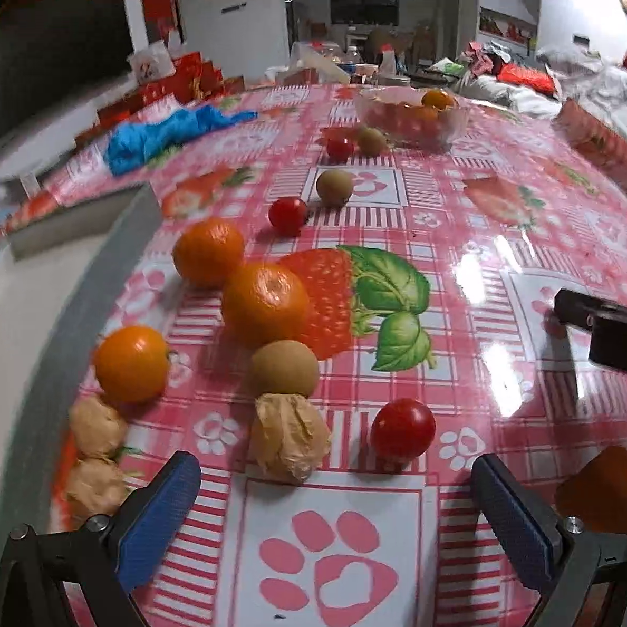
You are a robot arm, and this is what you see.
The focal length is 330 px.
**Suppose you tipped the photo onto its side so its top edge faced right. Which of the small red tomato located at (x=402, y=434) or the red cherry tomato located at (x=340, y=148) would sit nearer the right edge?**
The red cherry tomato.

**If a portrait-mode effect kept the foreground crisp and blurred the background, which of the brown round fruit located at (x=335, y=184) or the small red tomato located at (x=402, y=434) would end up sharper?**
The small red tomato.

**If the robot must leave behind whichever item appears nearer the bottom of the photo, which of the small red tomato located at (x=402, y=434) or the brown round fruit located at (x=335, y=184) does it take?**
The brown round fruit.

